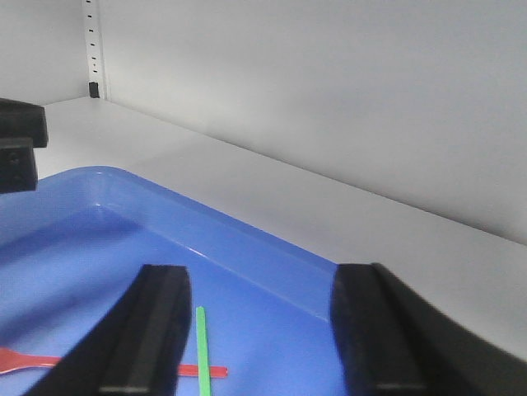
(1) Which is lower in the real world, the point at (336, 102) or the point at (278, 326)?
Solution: the point at (278, 326)
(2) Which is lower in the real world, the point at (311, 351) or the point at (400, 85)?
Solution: the point at (311, 351)
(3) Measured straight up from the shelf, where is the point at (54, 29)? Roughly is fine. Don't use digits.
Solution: ten centimetres
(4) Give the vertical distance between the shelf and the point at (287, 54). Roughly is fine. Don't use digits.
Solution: twelve centimetres
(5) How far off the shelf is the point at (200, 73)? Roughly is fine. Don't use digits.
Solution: eight centimetres
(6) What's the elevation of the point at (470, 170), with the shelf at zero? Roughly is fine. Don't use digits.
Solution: five centimetres
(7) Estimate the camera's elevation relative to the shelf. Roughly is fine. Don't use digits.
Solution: twenty centimetres
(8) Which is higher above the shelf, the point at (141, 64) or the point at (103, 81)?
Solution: the point at (141, 64)
